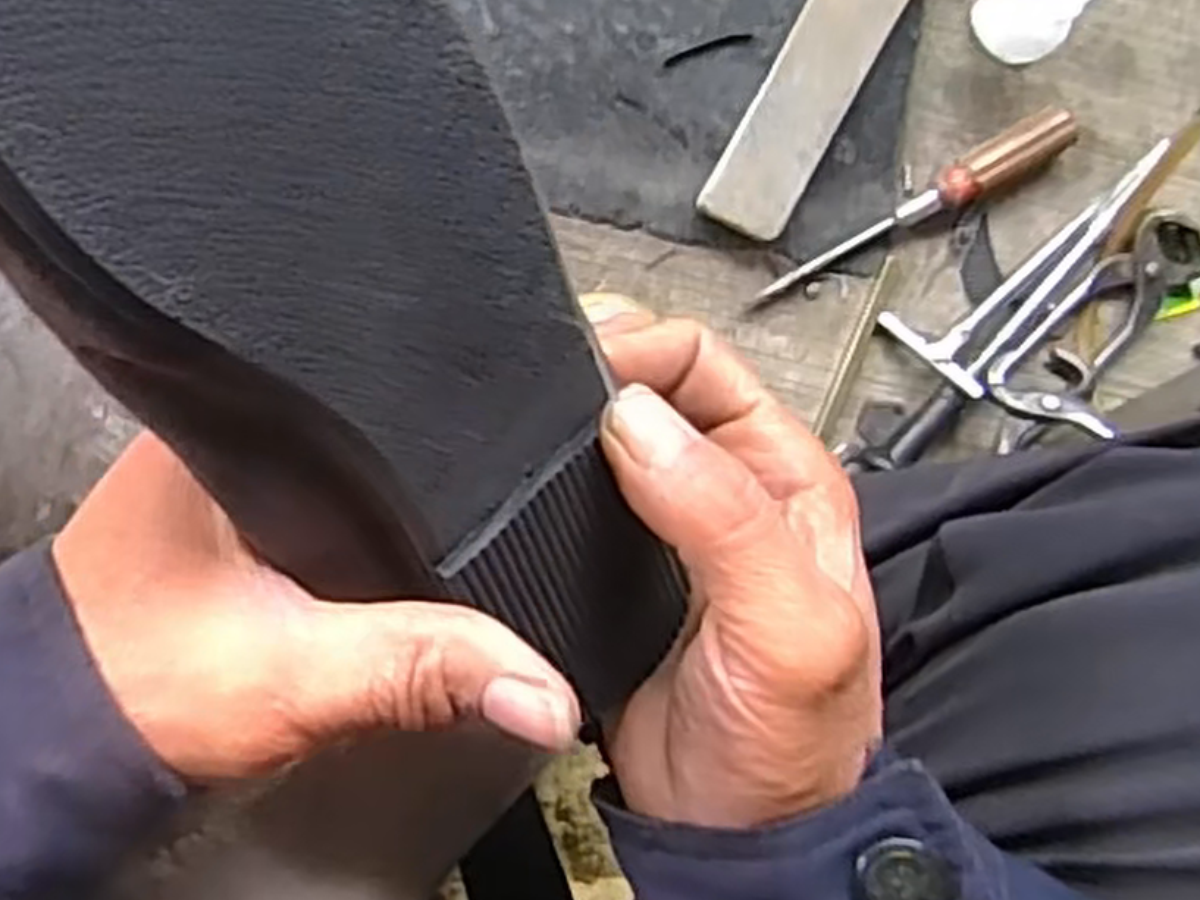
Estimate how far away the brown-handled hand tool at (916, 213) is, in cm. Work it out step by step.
Opposite edges: (750, 311), (1076, 122)
Physical size parallel to the image plane ~ 20.3 cm
Apparent size = sqrt((1076 - 750)**2 + (311 - 122)**2) = 377 px
Focal length ~ 1160 px
Distance from the camera = focal length * physical size / apparent size = 1160 * 20.3 / 377 = 62.5 cm
